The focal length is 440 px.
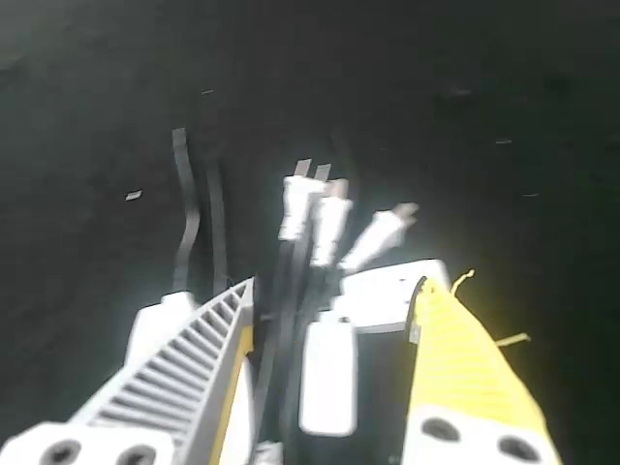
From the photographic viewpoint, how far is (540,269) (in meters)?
0.239

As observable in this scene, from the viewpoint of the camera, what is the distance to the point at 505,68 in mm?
313

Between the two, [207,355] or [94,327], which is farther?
[94,327]

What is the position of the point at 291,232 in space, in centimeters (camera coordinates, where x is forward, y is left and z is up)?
(25.9, 0.5, -0.4)

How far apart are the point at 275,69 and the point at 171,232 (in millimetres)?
152

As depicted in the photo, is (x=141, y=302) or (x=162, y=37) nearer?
(x=141, y=302)

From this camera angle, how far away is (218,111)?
12.83 inches

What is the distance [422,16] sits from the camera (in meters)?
0.352

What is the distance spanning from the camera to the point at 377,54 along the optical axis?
33.4 cm

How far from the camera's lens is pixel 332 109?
1.017 feet

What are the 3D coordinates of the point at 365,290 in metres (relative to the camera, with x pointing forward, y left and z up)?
(0.234, -0.036, -0.034)

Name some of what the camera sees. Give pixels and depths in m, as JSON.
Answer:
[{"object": "white block", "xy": [328, 372], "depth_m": 0.202}]

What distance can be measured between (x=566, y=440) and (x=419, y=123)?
19.6 cm

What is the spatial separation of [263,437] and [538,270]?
167 mm

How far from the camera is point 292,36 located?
35.9cm

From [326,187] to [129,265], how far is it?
133 mm

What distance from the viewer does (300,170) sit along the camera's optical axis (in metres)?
0.287

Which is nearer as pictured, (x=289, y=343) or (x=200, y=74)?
(x=289, y=343)
